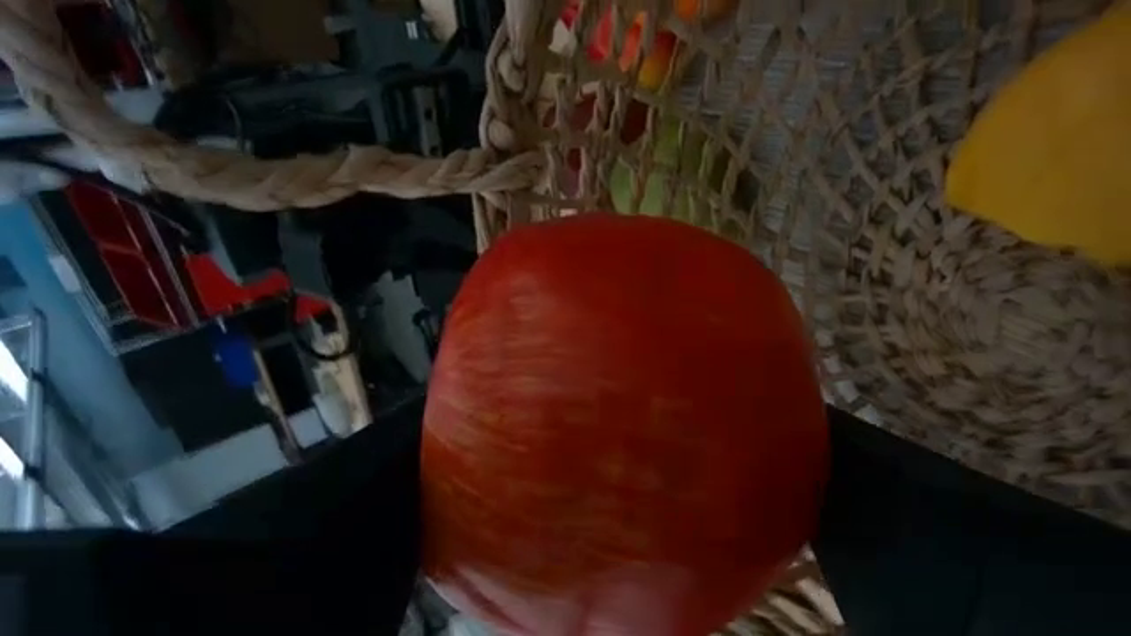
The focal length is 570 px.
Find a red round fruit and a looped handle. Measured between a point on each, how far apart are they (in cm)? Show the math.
Red round fruit: pixel (626, 451), depth ~ 7.6 cm
Looped handle: pixel (214, 175), depth ~ 14.5 cm
Offset in the image plane ~ 11.2 cm
Depth offset = 14.5 - 7.6 = 6.9 cm
Straight-line distance = sqrt(offset in the image plane**2 + depth offset**2) = sqrt(11.2**2 + 6.9**2) = 13.2 cm
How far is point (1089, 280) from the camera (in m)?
0.234
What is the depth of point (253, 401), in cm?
466.1
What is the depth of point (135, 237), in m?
3.507
